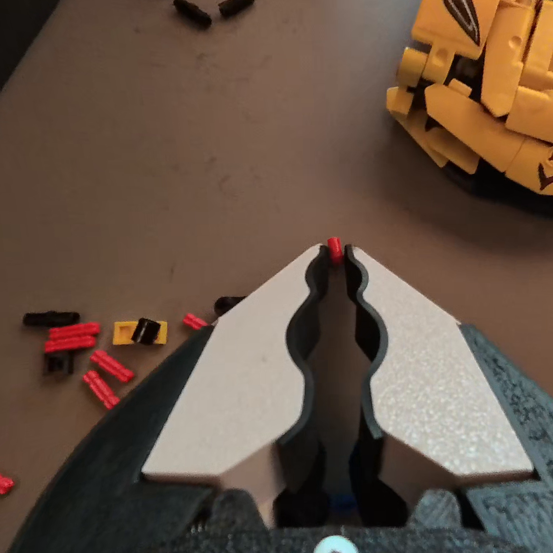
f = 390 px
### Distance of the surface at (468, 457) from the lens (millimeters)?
Approximately 60 mm

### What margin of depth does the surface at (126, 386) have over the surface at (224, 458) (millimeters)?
Approximately 81 mm

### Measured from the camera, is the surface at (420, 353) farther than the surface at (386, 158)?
No

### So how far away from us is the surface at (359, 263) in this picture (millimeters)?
Approximately 119 mm

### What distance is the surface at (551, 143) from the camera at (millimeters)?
Approximately 123 mm

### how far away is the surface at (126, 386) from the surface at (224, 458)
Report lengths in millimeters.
Approximately 91 mm

